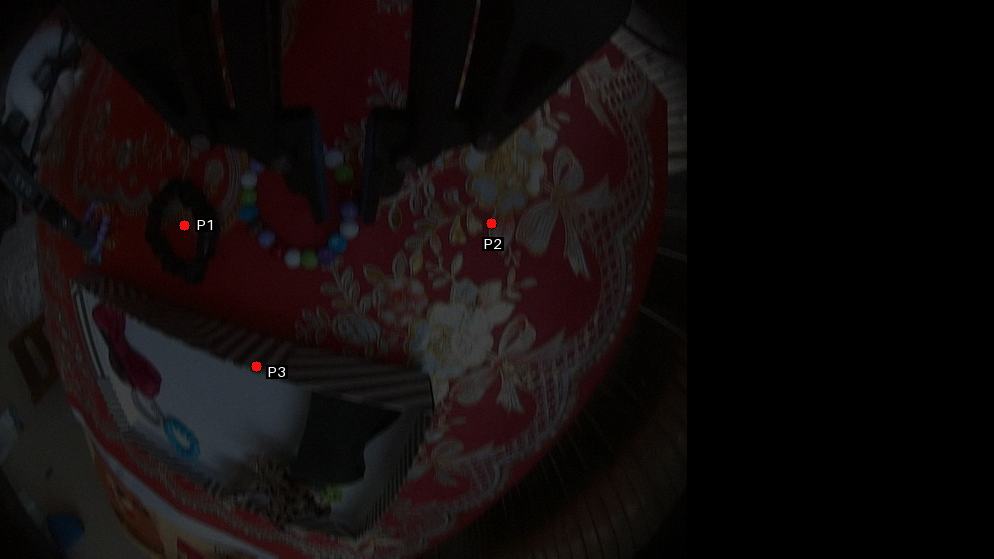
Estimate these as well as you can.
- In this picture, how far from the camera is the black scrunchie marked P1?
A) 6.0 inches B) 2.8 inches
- A
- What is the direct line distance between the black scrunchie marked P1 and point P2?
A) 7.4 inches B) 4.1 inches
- A
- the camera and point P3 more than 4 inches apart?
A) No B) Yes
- B
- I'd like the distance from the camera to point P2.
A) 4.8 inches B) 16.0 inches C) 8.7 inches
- A
